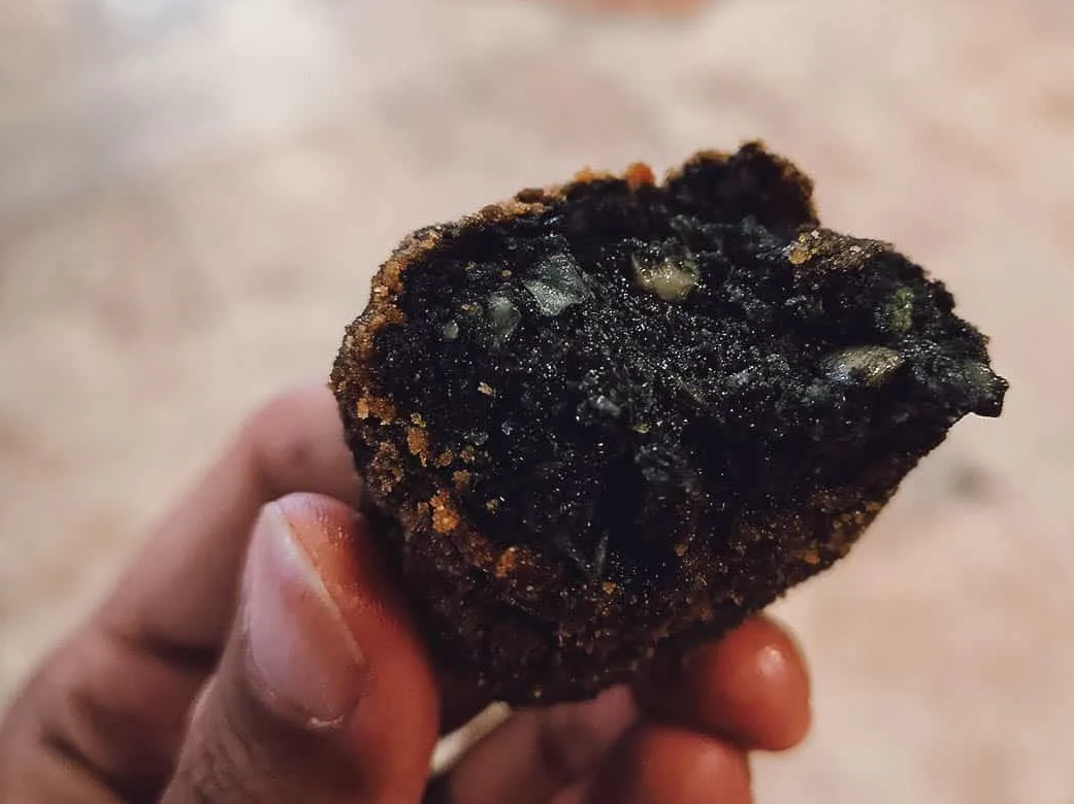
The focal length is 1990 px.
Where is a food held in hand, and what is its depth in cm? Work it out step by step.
Location: (641, 415)
Opposite edges: (373, 520), (947, 292)
Apparent size = sqrt((947 - 373)^2 + (520 - 292)^2) = 618 px
Physical size ≈ 4.9 cm
Depth = focal length * physical size / apparent size = 1990 * 4.9 / 618 = 15.8 cm
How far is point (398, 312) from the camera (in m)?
0.16
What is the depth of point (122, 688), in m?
0.22
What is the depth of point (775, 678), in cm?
20.4
